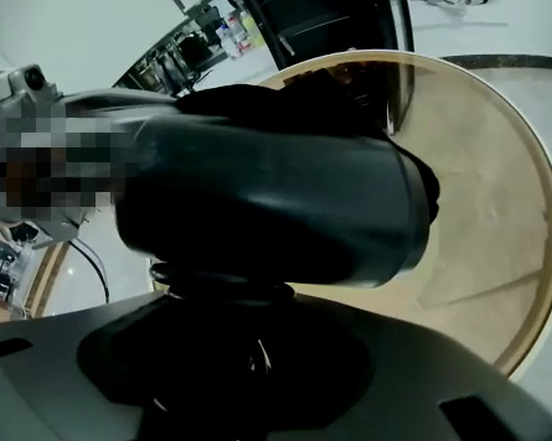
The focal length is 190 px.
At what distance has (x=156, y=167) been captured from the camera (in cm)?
6.5

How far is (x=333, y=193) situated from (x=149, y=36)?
57.16 inches

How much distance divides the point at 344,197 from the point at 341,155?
1.8 centimetres

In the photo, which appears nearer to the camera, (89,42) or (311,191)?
(311,191)

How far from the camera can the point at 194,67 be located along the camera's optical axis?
89.4 centimetres

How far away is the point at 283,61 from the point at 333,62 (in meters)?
0.246

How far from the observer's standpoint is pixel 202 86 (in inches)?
34.54

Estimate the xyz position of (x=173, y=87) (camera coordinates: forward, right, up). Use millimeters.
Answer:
(926, -643, 887)

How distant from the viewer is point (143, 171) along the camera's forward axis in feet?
0.208

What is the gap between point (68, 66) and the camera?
23.08 inches

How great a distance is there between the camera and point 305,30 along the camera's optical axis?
19.00 inches

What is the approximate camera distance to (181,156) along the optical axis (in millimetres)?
67

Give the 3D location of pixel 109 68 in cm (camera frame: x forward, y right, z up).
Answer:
(73.6, -113.9, 109.9)

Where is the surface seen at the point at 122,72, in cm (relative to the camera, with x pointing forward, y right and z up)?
(78.8, -104.0, 105.9)

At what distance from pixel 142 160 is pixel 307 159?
7.0 cm

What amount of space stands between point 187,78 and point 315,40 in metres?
0.830

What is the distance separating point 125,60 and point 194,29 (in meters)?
0.531

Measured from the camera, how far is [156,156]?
0.065 metres

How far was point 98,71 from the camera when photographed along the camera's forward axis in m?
0.721

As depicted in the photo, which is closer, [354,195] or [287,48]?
[354,195]
